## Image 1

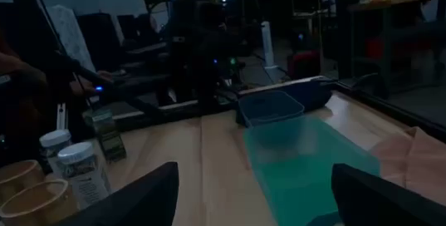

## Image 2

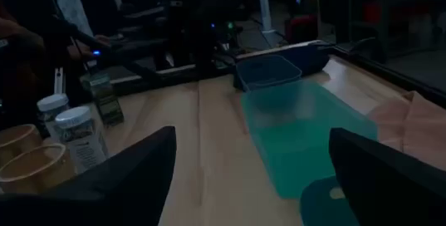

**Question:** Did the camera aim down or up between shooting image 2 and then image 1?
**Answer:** up

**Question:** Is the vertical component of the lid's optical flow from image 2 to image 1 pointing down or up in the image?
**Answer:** down

